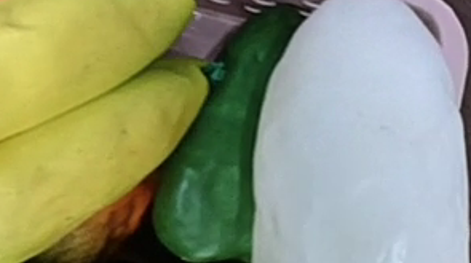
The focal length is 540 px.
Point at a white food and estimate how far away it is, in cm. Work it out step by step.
Location: (361, 184)
Edge pixels: (256, 221), (468, 225)
Apparent size = √((468 - 256)² + (225 - 221)²) = 212 px
Real size ≈ 5.0 cm
Distance from the camera = focal length × real size / apparent size = 540 × 5.0 / 212 = 12.7 cm
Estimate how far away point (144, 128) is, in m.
0.139
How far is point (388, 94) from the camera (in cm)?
12.4
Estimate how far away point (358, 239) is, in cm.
11.4
